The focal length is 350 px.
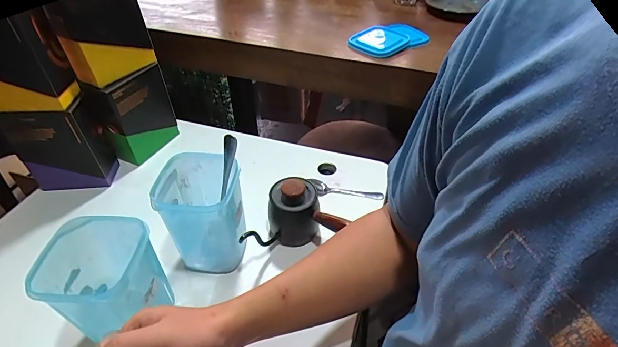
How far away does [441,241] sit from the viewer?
0.833ft

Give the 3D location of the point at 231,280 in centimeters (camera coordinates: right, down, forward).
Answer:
(-11.1, 15.4, 50.5)

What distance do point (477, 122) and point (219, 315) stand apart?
264 mm

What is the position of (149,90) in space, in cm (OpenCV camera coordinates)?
(-28.2, -14.6, 61.9)

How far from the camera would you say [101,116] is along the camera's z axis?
0.58m

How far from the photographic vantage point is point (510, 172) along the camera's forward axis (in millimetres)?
200

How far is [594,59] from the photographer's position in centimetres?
16.9

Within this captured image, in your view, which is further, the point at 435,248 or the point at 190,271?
the point at 190,271

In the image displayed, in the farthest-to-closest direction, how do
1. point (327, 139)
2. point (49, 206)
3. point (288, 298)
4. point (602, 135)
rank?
point (327, 139), point (49, 206), point (288, 298), point (602, 135)

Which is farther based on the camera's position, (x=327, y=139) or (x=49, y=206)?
(x=327, y=139)

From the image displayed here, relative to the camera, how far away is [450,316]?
9.25 inches

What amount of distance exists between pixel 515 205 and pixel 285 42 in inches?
26.09

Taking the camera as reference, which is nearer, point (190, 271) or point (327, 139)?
point (190, 271)

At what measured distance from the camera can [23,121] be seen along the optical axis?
516mm

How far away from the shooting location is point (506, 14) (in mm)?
232

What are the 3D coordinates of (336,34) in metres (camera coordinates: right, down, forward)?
(0.070, -0.359, 0.906)

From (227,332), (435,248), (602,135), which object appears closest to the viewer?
(602,135)

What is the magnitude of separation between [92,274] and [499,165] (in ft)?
1.56

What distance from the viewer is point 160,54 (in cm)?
79.8

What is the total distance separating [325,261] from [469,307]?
172 mm

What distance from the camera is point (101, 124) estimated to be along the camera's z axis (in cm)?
58.6

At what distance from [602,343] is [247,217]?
583 millimetres

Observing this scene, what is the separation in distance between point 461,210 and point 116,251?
398mm
